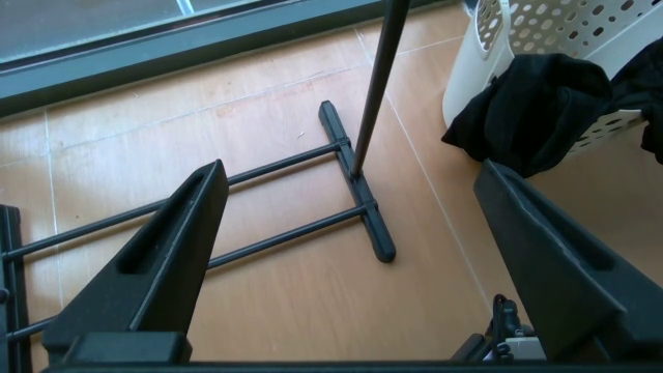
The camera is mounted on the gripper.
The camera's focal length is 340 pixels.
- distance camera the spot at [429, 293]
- Estimated at 69.4 centimetres.
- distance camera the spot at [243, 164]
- Estimated at 76.9 centimetres.
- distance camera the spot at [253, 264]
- Estimated at 70.5 centimetres.
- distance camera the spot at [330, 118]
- Estimated at 79.3 centimetres.
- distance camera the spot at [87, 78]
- Estimated at 78.7 centimetres.
